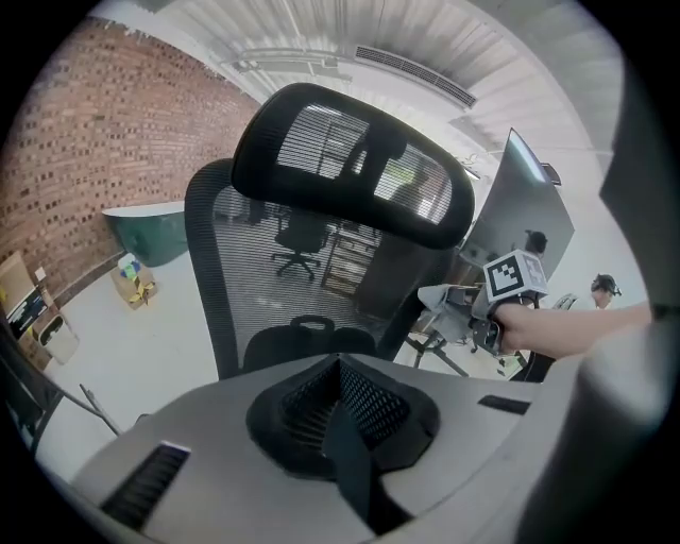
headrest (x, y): (351,159)
